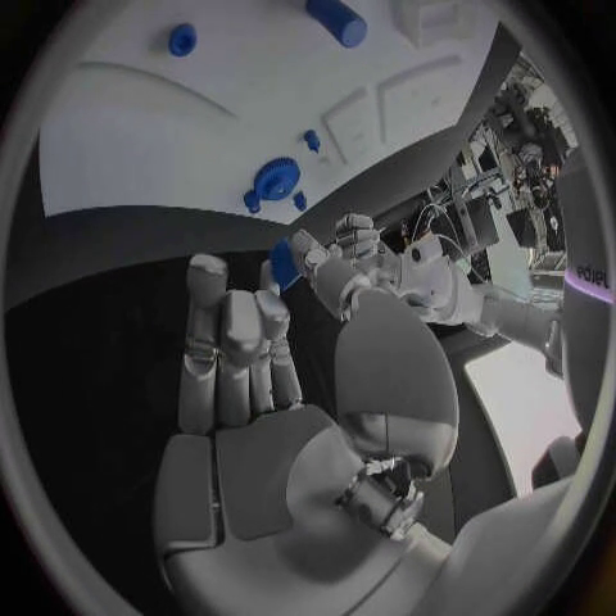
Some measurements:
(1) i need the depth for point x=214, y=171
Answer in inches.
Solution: 5.7 in
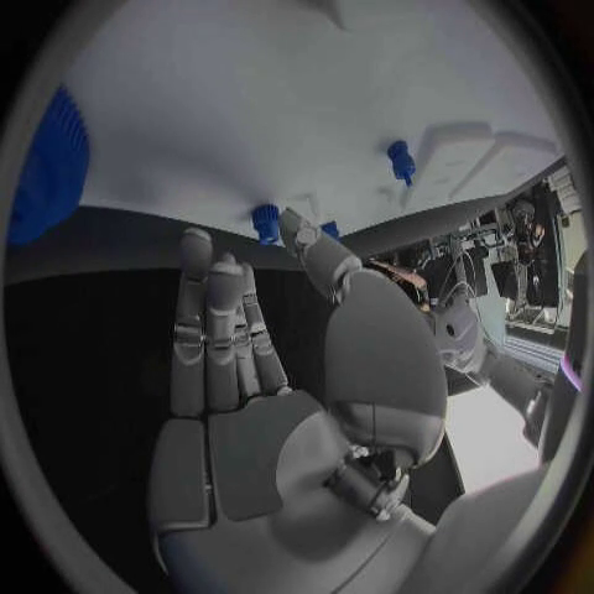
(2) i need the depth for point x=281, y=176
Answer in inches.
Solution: 3.7 in
